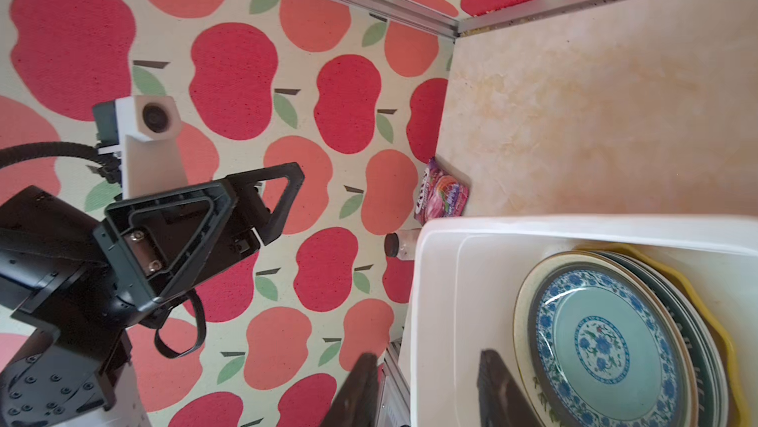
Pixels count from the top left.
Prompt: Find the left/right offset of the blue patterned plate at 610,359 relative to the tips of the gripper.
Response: right by 6.5 inches

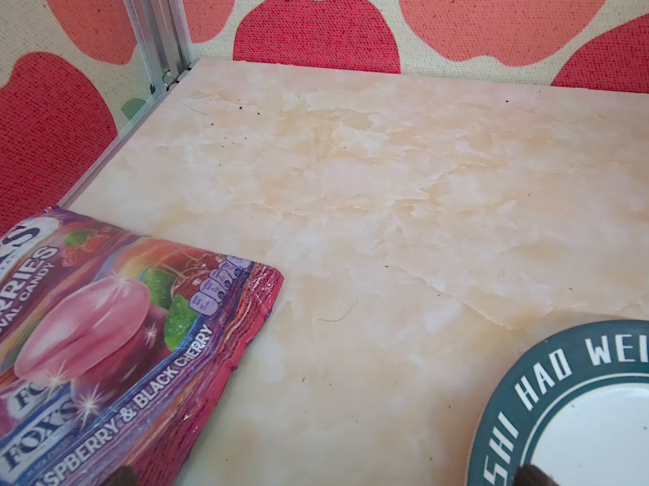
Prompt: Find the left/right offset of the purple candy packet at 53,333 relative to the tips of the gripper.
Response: left by 4.2 inches

